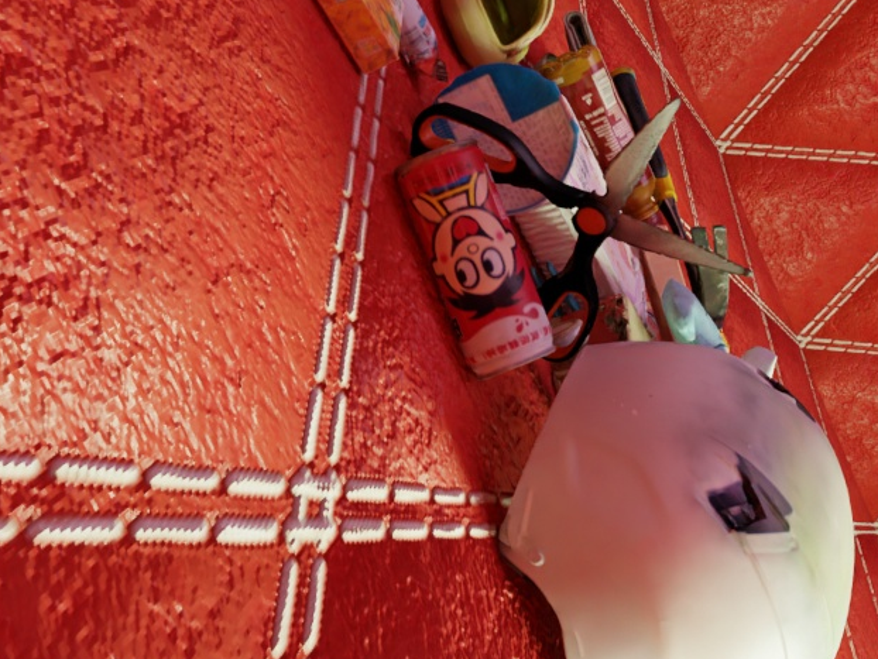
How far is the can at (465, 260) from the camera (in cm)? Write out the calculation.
Edges: (434, 150), (516, 368)
Real span ≈ 13.6 cm
Apparent span = √((516 − 434)² + (368 − 150)²) = 233 px
Focal length ≈ 1300 px
Distance = focal length × real span ÷ apparent span = 1300 × 13.6 ÷ 233 = 75.9 cm
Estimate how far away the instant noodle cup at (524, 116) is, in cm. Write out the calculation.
Edges: (461, 74), (563, 179)
Real span ≈ 10.0 cm
Apparent span = √((563 − 461)² + (179 − 74)²) = 146 px
Distance = focal length × real span ÷ apparent span = 1300 × 10.0 ÷ 146 = 89.0 cm
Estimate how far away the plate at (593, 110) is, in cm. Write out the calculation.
Edges: (546, 54), (617, 157)
Real span ≈ 12.1 cm
Apparent span = √((617 − 546)² + (157 − 54)²) = 125 px
Distance = focal length × real span ÷ apparent span = 1300 × 12.1 ÷ 125 = 125.8 cm
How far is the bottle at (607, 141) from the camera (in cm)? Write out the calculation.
Edges: (549, 55), (651, 218)
Real span ≈ 17.2 cm
Apparent span = √((651 − 549)² + (218 − 55)²) = 192 px
Distance = focal length × real span ÷ apparent span = 1300 × 17.2 ÷ 192 = 116.5 cm
